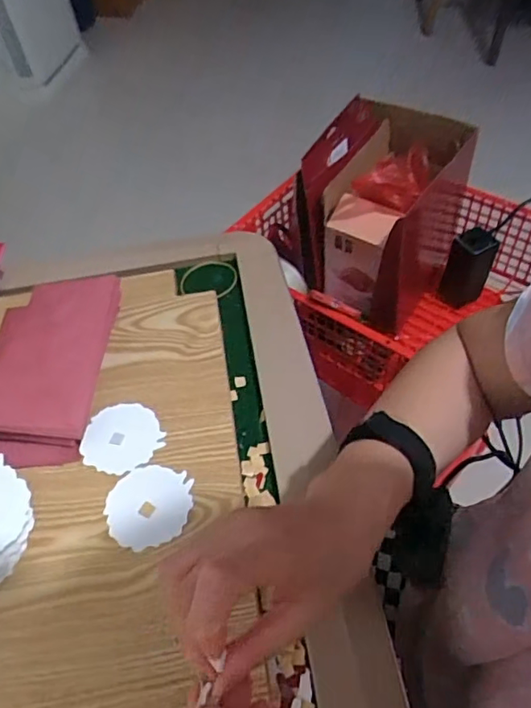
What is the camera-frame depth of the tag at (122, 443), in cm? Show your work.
Edges: (80, 443), (165, 443)
Physical size across the view ≈ 7.5 cm
Apparent size = 165 − 80 = 85 px
Focal length ≈ 560 px
Distance from the camera = focal length × physical size ÷ apparent size = 560 × 7.5 ÷ 85 = 49.4 cm
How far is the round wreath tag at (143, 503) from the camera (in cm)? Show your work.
Edges: (104, 508), (191, 508)
Physical size across the view ≈ 7.0 cm
Apparent size = 191 − 104 = 87 px
Distance from the camera = focal length × physical size ÷ apparent size = 560 × 7.0 ÷ 87 = 45.1 cm
